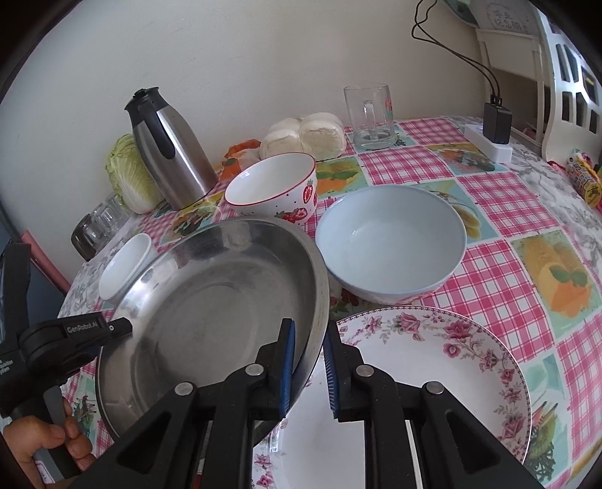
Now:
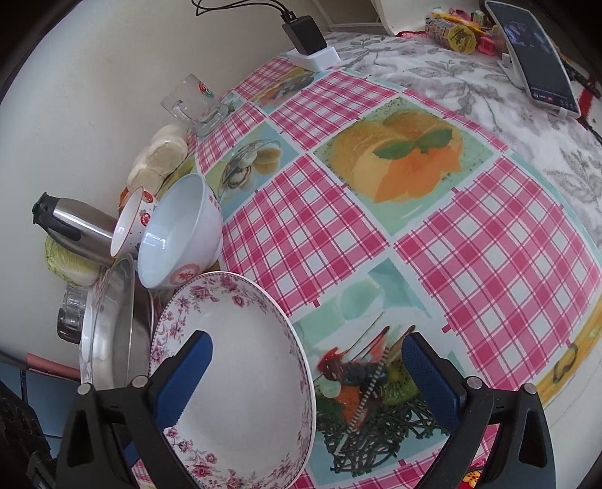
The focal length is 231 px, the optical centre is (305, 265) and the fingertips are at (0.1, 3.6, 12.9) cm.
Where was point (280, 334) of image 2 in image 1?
[492, 393]
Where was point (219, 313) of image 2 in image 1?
[414, 353]
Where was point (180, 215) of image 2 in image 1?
[380, 218]
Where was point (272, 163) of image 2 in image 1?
[472, 228]
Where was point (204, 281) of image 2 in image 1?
[428, 316]
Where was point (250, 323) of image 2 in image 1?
[453, 374]
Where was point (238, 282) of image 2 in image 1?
[475, 334]
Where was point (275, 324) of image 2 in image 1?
[494, 384]
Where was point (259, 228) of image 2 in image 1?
[465, 284]
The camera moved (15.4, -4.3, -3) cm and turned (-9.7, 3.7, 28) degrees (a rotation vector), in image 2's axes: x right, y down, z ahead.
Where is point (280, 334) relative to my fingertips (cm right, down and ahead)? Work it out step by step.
In image 1: (492, 393)
Lens distortion: too large to triangulate
Estimated depth ≈ 14.3 cm
Right of the camera ≈ -1.6 cm
Down from the camera ≈ 4.5 cm
From the fingertips = (right, down, depth) - fingertips = (-1.6, 4.5, 14.3) - (0.1, 3.6, 12.9) = (-1.7, 0.9, 1.4) cm
Is that point where the fingertips would close? maybe
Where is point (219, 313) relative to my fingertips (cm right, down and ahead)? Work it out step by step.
In image 1: (414, 353)
Lens distortion: too large to triangulate
Estimated depth ≈ 18.0 cm
Right of the camera ≈ -7.1 cm
Down from the camera ≈ 4.0 cm
From the fingertips = (right, down, depth) - fingertips = (-7.1, 4.0, 18.0) - (0.1, 3.6, 12.9) = (-7.2, 0.4, 5.1) cm
Is that point where the fingertips would close? no
